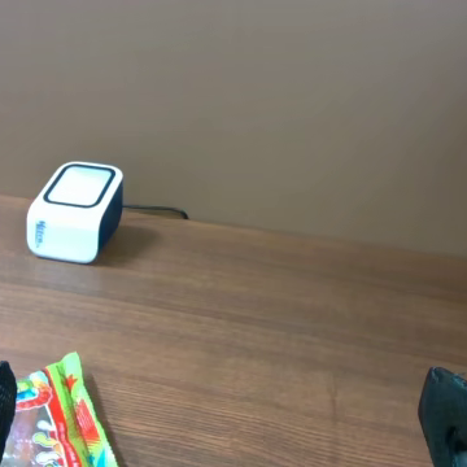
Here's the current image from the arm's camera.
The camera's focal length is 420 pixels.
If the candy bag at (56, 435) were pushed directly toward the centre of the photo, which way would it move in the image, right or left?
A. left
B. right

B. right

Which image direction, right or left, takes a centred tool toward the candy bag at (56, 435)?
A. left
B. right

A. left

